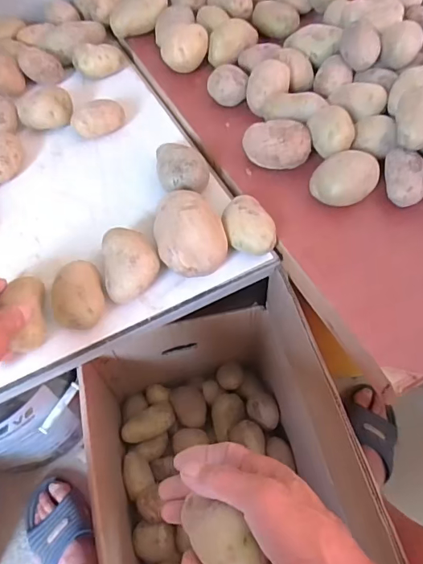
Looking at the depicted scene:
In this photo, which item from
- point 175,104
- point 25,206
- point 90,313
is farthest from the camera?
point 175,104

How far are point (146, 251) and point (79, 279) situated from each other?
0.241 feet

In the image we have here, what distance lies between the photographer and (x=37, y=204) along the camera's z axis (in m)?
0.572

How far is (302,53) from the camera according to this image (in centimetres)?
62.4

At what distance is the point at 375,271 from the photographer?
507 mm

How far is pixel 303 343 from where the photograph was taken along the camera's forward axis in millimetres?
498

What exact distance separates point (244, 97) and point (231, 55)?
0.272 feet

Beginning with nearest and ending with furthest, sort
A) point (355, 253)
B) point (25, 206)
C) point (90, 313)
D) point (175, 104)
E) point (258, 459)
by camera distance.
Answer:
point (258, 459) → point (90, 313) → point (355, 253) → point (25, 206) → point (175, 104)

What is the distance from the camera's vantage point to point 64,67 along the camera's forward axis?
68.1 cm

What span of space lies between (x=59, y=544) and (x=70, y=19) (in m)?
0.792

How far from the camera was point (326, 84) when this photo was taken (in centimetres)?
59.3

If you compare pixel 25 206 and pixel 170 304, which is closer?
pixel 170 304

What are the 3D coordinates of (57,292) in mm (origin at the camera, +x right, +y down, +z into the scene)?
(-155, 10, 457)

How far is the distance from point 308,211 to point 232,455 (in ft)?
0.964

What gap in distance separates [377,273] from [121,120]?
38.4 centimetres

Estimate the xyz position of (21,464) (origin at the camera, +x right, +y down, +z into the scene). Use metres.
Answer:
(-0.301, 0.290, 0.712)

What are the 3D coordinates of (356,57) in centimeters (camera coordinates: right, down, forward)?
(18.4, -28.4, 58.2)

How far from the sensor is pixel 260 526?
279mm

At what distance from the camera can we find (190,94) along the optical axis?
64.2cm

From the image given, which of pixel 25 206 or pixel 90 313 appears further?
pixel 25 206

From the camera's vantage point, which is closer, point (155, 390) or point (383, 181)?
point (383, 181)

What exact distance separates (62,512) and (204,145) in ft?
1.925

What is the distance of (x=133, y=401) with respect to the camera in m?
0.795
